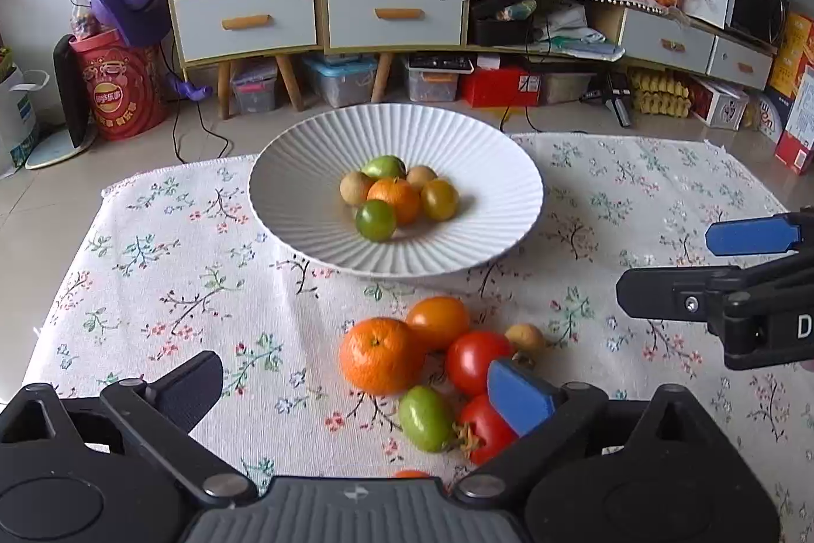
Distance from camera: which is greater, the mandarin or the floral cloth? The floral cloth.
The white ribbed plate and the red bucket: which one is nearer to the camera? The white ribbed plate.
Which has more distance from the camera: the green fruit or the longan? The longan.
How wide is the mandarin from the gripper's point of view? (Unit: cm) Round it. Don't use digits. Four centimetres.
